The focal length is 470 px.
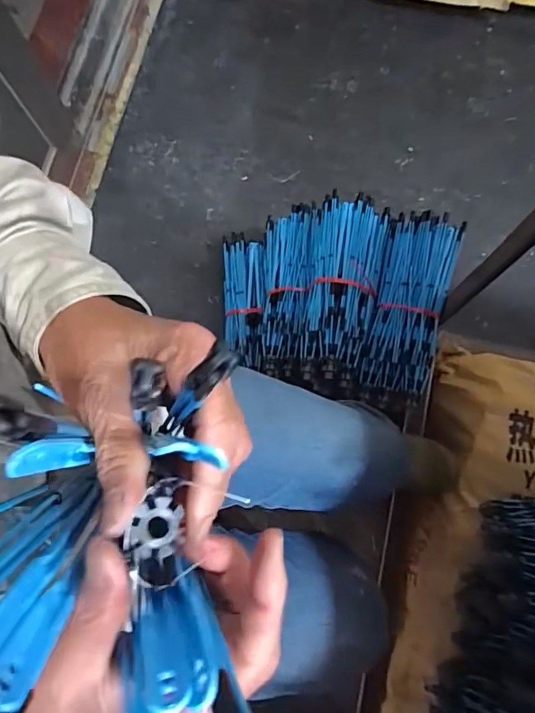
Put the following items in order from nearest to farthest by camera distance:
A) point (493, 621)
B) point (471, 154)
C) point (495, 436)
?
point (493, 621)
point (495, 436)
point (471, 154)

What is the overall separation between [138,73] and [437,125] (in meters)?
0.741

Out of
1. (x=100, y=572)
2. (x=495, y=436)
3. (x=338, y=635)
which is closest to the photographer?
(x=100, y=572)

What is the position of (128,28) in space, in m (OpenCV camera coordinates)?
(-0.345, -0.812, 1.161)

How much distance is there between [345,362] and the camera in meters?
0.739

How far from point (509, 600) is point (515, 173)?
2.908ft

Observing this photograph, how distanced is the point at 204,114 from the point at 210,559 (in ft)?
3.757

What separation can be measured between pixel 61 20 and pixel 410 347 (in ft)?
3.796

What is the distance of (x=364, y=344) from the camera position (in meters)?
0.752

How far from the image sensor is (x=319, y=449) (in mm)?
433

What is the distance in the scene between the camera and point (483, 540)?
0.716 meters

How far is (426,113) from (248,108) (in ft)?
1.401

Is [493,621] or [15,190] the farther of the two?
[493,621]

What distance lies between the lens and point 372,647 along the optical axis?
0.408 metres

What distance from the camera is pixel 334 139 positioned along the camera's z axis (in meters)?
1.107

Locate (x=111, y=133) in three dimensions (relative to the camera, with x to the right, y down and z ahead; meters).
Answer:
(-0.380, -0.542, 1.140)

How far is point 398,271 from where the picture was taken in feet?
2.480

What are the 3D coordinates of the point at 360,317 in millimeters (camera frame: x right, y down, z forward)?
(150, -64, 762)

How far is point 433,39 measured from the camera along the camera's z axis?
1167mm

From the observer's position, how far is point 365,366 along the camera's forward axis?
0.757 metres

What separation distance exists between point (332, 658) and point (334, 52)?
49.73 inches

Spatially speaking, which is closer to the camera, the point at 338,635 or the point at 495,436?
the point at 338,635

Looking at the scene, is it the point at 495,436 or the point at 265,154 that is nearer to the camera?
the point at 495,436
